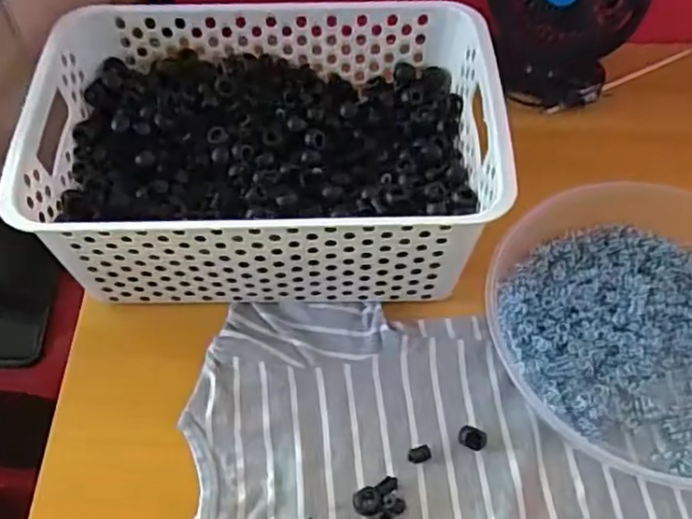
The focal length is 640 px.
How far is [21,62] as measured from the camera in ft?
1.584

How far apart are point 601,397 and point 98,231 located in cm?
33.7

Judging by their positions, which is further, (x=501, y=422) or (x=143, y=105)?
(x=143, y=105)

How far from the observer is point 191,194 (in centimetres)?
46.5

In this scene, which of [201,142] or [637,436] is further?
[201,142]

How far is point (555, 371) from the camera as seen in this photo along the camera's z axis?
423mm

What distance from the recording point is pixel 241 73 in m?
0.487

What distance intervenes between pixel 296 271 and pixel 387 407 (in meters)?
0.110

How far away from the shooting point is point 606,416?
41.3 centimetres

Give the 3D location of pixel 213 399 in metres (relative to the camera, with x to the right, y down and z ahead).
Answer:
(-0.090, 0.095, 0.417)

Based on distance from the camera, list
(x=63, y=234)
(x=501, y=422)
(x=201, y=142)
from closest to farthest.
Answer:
1. (x=63, y=234)
2. (x=501, y=422)
3. (x=201, y=142)

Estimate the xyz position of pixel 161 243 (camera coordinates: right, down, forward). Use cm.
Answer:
(-11.4, -0.9, 39.1)

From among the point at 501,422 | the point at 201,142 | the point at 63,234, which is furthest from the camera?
the point at 201,142

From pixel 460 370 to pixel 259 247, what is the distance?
0.537 feet

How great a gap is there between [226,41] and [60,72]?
124 millimetres

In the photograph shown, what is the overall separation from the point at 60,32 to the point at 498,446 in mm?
420

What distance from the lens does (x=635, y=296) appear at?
45.6cm

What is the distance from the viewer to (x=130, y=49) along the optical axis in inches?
19.83

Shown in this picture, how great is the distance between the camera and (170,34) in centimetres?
49.8

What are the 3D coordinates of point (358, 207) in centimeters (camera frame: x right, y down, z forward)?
(0.8, -3.3, 44.1)

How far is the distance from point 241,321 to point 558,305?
225 mm

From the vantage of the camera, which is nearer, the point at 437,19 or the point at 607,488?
the point at 607,488

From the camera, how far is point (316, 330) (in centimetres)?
45.5
